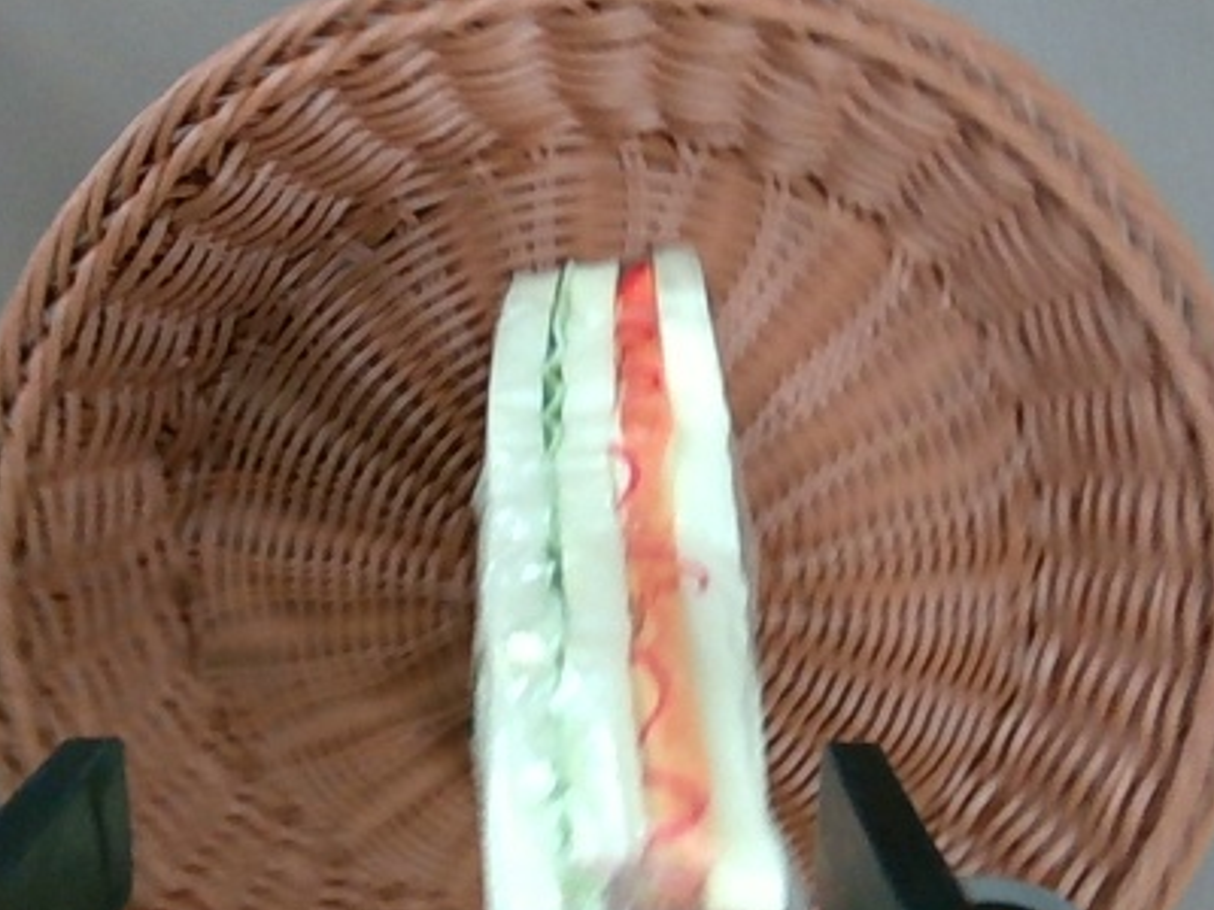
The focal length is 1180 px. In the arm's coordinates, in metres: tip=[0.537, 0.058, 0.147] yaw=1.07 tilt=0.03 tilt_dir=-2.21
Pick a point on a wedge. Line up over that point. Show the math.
Wedge: pixel (617, 617)
Spot straight below the gripper: (510, 627)
Error right in the picture ≈ 0.020 m
Error up in the picture ≈ 0.002 m
Picture right, in the arm's axes = (cos(yaw), sin(yaw)) = (cos(1.07), sin(1.07)) = (0.480, 0.877)
Picture up, in the arm's axes = (-sin(yaw), cos(yaw)) = (-0.877, 0.480)
Move = error right · picture right + error up · picture up = 0.020 · (0.480, 0.877) + 0.002 · (-0.877, 0.480) = (0.008, 0.018) m
Goal = tip + move = (0.537, 0.058) + (0.008, 0.018) = (0.545, 0.076) m
Distance to move = √(0.008² + 0.018²) = 0.01970 m
Already lined up (within 0.02 m)? 0.01970 < 0.02, so yes
